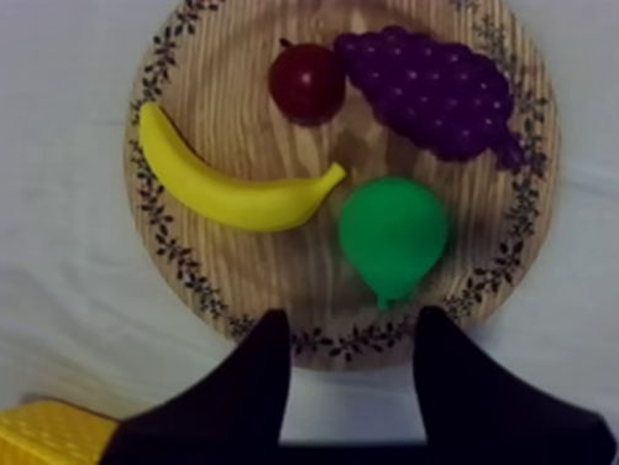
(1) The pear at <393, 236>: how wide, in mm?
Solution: 70 mm.
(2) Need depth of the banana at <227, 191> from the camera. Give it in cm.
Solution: 32.2 cm.
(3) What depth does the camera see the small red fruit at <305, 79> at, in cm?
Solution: 29.5 cm.
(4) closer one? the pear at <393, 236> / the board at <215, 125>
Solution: The pear.
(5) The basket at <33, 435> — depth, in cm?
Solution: 33.9 cm.
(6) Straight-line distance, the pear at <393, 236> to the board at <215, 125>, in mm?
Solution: 164 mm.
